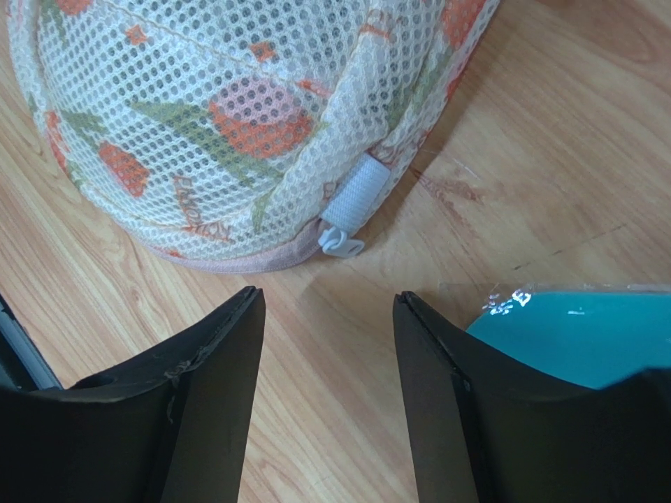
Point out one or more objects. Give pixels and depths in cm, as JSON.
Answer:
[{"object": "bag", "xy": [233, 115], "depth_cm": 12.2}]

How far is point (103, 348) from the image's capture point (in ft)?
0.700

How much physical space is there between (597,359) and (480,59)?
9.7 cm

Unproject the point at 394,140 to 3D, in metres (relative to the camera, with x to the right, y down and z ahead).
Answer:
(0.017, -0.031, 0.127)

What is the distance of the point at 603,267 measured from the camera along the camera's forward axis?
5.17 inches

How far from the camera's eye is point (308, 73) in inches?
4.56

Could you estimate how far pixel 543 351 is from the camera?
139mm

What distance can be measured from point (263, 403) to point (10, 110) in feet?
0.636

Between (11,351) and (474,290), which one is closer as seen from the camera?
(474,290)

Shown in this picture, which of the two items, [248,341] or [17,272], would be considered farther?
[17,272]

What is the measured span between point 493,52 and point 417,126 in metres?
0.036

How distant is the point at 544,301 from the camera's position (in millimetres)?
138

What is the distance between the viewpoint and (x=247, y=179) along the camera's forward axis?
0.436ft

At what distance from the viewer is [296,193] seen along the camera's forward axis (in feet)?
0.431

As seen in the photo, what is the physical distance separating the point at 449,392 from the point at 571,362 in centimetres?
7.6

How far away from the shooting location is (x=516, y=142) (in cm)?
13.7

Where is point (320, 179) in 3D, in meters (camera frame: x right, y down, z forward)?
(-0.004, -0.021, 0.129)

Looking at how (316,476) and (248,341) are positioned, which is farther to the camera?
(316,476)
